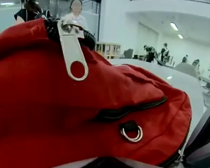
(1) Need depth of the spot at pixel (x=161, y=165) from the camera. In cm, please.
Solution: Maybe 9.4 cm.
(2) How far does the spot at pixel (x=107, y=147) sit from the spot at pixel (x=161, y=165) in cm?
Solution: That's roughly 7.2 cm.
(3) Can you tell me whether the spot at pixel (x=115, y=51) or the spot at pixel (x=138, y=152) is closer to the camera?
Solution: Going with the spot at pixel (x=138, y=152).
(4) Going by depth from the camera, is the spot at pixel (x=174, y=104) the nearer one relative to the spot at pixel (x=85, y=96)? Answer yes or no.
Solution: no
(5) What's the length of the vector from the spot at pixel (x=174, y=104) to the spot at pixel (x=115, y=51) in cm?
Solution: About 282.1 cm.
(6) Depth estimate for the spot at pixel (x=107, y=147), please. In cm, please.
Solution: 9.7 cm from the camera.
(7) Is the spot at pixel (x=152, y=110) nearer than 35 cm to the camera or not? Answer yes or no.
Solution: yes
(8) how far the spot at pixel (x=85, y=96) from the spot at pixel (x=138, y=152)
In cm, please.
Solution: Estimated: 8.9 cm.
